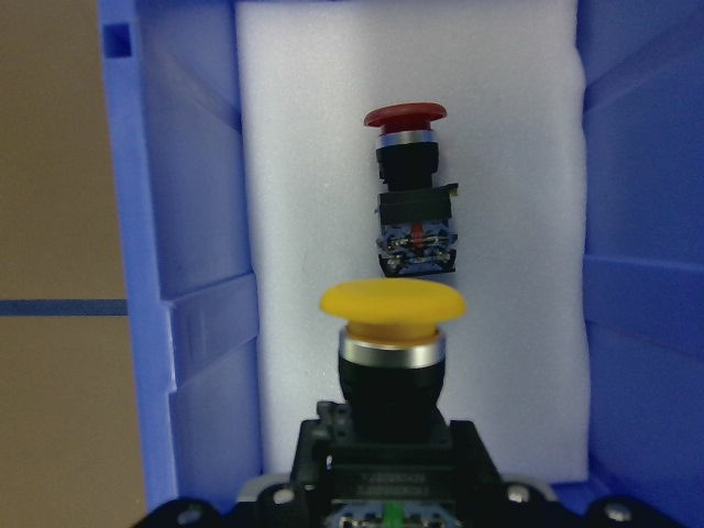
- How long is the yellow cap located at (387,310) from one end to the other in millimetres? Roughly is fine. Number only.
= 42
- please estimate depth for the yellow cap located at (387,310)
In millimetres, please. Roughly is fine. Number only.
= 142
